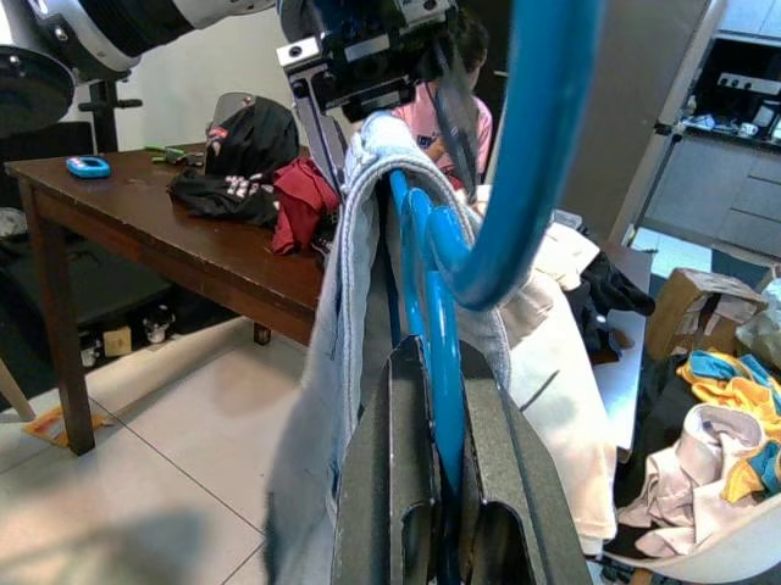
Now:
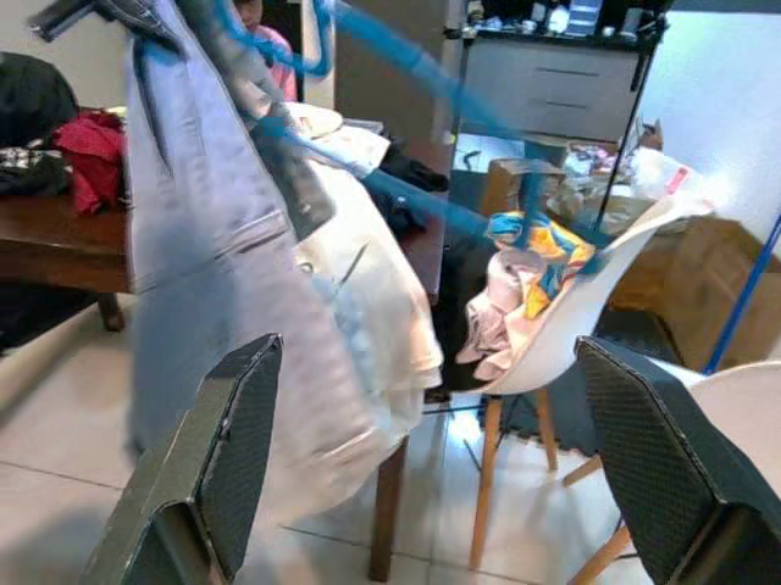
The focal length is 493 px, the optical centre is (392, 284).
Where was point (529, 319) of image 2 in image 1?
[727, 503]
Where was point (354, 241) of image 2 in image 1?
[547, 364]
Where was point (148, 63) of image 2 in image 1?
moved
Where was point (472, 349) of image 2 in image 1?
[642, 512]
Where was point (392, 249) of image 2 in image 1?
[588, 383]
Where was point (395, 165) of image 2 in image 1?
[599, 275]
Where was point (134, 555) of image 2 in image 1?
on the gripper
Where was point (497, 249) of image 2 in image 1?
[697, 398]
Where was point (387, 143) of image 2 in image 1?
[596, 250]
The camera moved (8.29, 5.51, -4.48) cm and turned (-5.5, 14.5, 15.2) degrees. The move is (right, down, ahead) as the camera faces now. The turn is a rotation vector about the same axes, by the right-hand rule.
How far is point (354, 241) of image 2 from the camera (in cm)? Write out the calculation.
Same point in image 1: (547, 364)
Lens distortion: small
Corrected for the turn = (547, 364) rotated by (5.5, -14.5, -15.2) degrees = (426, 289)
Parallax in x = 426 - 354 = 72 px
Pixels from centre = 426 - 392 = 34 px
Depth = (focal length × move right - pixels from centre × move ahead) / parallax = (493 × 8.29 - 34 × (-4.48)) / 72 = (4086.97 - (-152.32)) / 72 = 4239.29 / 72 = 58.9 cm
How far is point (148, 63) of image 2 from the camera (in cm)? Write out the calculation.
Same point in image 1: it moved, so can't triangulate
Estimated depth ≈ 32.5 cm
